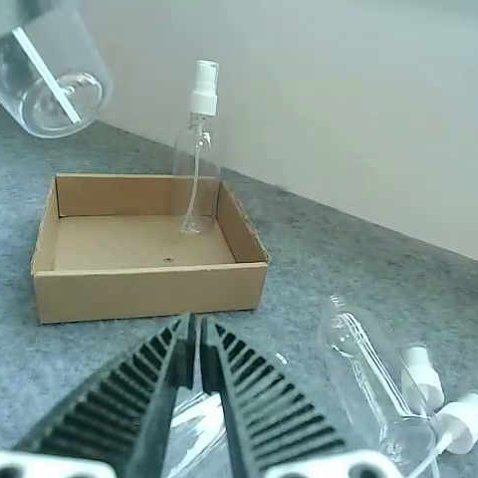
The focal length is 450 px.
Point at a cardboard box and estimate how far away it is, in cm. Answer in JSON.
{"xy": [149, 290], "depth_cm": 29.4}
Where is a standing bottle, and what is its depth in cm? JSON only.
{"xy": [196, 168], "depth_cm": 37.6}
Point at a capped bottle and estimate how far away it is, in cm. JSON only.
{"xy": [50, 80], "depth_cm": 15.3}
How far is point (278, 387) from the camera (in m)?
0.10
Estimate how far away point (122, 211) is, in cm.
41.6
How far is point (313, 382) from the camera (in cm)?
27.7
